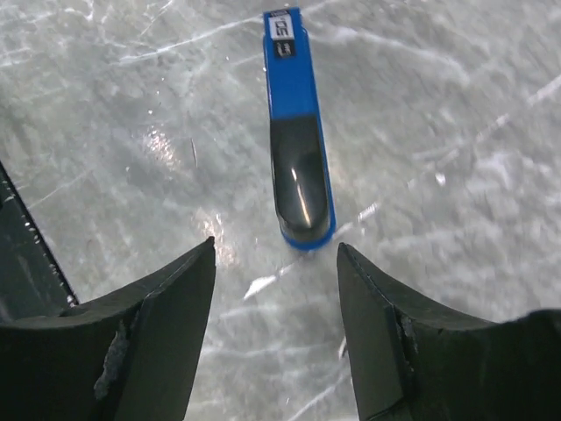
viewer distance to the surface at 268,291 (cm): 23
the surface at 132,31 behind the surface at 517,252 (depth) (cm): 4
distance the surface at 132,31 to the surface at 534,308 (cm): 34
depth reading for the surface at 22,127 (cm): 26
